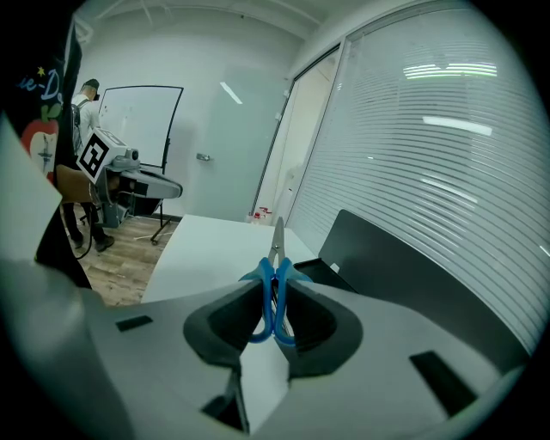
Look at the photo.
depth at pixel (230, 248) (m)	0.449
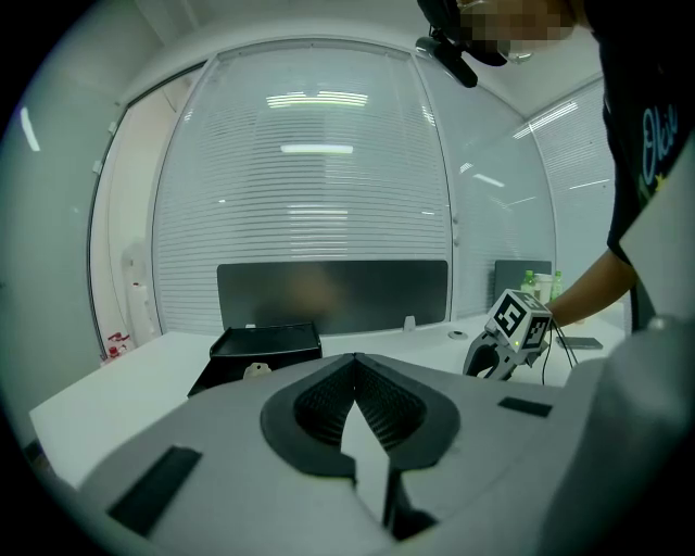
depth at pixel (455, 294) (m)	0.602
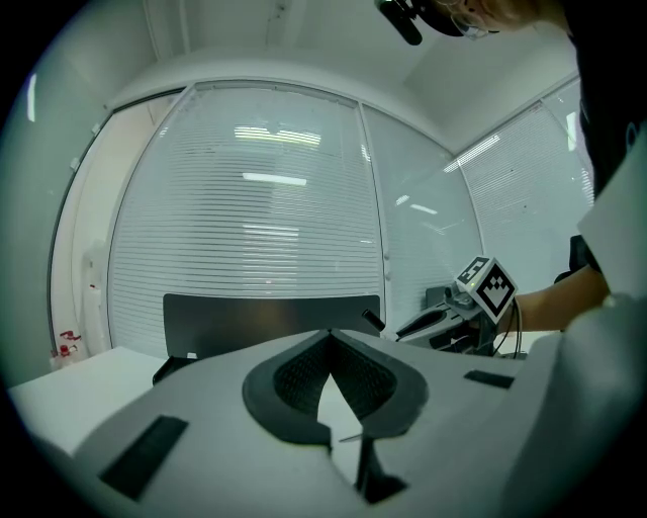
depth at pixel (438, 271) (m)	0.782
